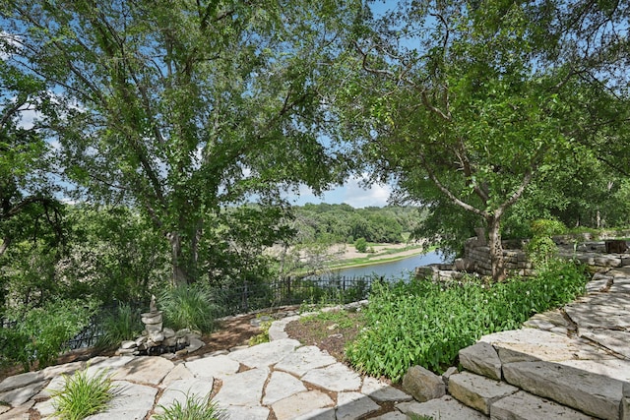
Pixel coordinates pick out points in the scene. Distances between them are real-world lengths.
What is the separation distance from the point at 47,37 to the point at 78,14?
2.38 feet

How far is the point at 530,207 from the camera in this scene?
8961mm

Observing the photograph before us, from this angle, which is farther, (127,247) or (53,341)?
(127,247)

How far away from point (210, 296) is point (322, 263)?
463cm

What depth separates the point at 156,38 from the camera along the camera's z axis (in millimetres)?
6590

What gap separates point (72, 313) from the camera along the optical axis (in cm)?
439

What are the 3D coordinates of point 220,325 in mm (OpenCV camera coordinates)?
(-1665, 2040, 5555)

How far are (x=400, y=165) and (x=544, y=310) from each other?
13.8 ft

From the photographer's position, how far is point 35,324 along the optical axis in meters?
3.92

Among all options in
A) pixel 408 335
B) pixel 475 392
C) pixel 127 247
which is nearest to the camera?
pixel 475 392

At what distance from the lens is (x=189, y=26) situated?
19.8ft

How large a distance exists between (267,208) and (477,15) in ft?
19.0

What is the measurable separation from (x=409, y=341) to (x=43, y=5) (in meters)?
7.73

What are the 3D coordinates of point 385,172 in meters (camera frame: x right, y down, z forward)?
(1.74, -0.93, 7.76)

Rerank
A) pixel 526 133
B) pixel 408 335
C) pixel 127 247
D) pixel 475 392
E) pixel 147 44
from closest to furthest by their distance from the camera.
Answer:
pixel 475 392 < pixel 408 335 < pixel 526 133 < pixel 147 44 < pixel 127 247

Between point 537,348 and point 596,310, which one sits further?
point 596,310

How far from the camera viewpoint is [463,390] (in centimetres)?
213

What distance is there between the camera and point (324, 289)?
7.59 m

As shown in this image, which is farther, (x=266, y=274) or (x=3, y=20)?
(x=266, y=274)

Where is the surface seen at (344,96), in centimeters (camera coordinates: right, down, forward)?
(46, -180, 498)

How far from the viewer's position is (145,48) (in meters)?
6.50

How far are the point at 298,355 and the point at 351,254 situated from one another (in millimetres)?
13666

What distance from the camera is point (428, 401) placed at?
85.4 inches
